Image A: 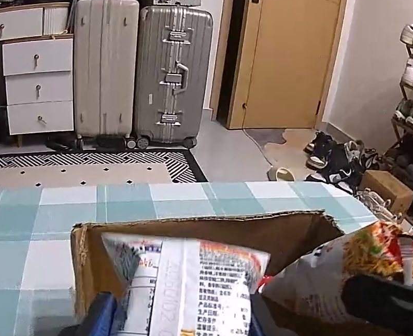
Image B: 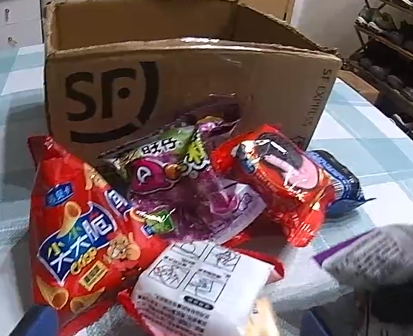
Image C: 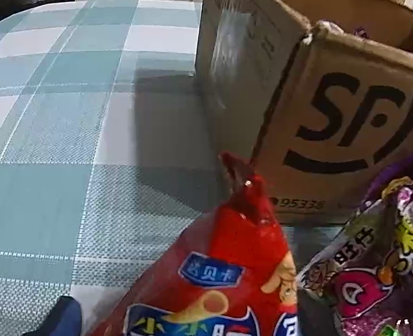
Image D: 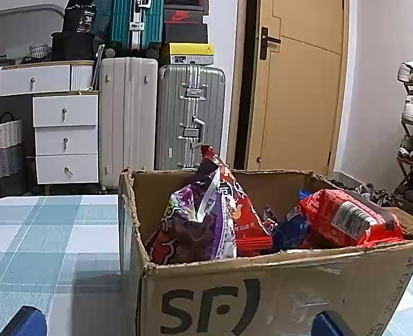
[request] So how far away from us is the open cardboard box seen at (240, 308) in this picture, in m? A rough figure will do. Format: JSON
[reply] {"answer_m": 0.2}
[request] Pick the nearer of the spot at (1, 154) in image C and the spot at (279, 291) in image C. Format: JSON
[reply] {"answer": "spot at (279, 291) in image C"}
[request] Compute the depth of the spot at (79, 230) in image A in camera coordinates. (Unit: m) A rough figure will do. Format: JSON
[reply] {"answer_m": 0.2}
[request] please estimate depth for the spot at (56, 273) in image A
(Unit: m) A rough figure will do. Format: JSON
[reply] {"answer_m": 0.3}
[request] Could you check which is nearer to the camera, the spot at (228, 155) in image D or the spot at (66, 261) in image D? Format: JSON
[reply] {"answer": "spot at (66, 261) in image D"}
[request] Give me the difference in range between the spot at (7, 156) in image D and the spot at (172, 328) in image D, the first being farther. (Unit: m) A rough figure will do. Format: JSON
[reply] {"answer_m": 1.8}
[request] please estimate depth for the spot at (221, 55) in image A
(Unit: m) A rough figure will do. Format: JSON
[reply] {"answer_m": 2.6}
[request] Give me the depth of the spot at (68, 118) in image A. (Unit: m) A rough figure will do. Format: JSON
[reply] {"answer_m": 1.9}
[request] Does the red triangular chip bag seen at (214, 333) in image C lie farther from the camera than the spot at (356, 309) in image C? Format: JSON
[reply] {"answer": false}
